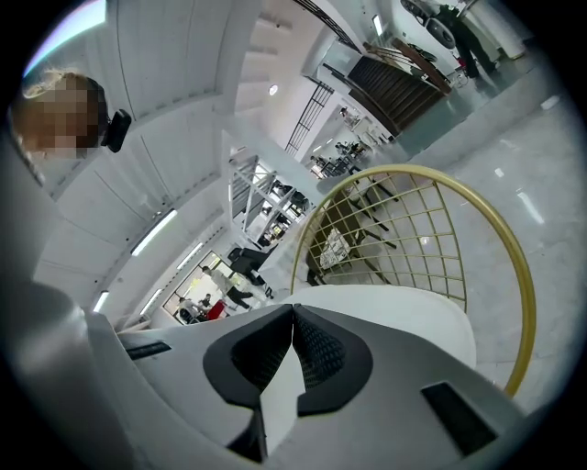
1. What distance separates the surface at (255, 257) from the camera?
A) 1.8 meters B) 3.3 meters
A
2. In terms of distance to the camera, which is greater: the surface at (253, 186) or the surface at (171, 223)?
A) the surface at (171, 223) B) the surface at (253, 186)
A
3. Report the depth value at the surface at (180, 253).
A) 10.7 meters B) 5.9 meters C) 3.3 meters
C
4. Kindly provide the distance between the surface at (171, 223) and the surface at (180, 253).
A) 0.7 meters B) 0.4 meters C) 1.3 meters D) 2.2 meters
C
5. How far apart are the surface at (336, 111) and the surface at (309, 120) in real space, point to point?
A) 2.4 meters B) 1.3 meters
B
